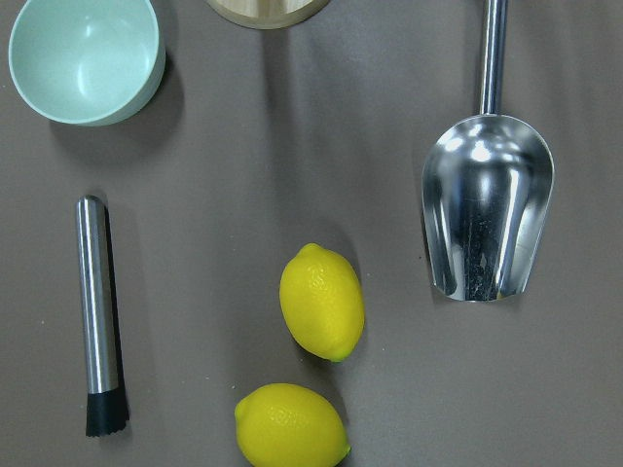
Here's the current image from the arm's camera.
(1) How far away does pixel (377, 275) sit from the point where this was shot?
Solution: around 385 mm
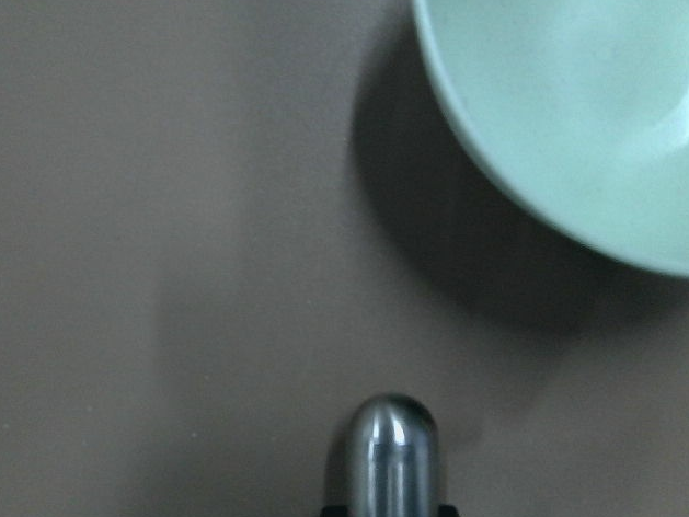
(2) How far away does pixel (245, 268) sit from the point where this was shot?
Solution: around 162 mm
